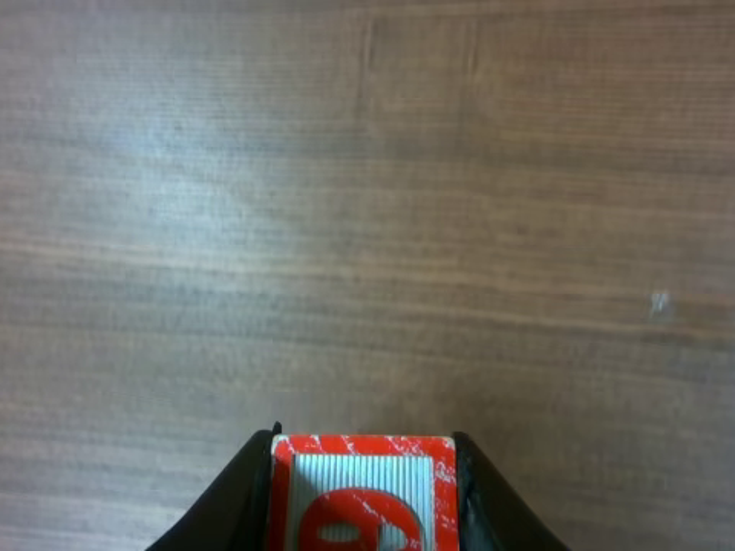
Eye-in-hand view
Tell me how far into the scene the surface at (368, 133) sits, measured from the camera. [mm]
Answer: 177 mm
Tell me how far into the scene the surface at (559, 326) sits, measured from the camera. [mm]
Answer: 167 mm
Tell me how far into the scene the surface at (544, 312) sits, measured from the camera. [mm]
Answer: 168 mm
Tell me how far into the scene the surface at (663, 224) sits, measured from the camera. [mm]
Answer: 163 mm
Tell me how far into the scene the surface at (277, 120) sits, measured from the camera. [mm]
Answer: 182 mm
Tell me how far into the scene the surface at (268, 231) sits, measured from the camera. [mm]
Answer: 182 mm
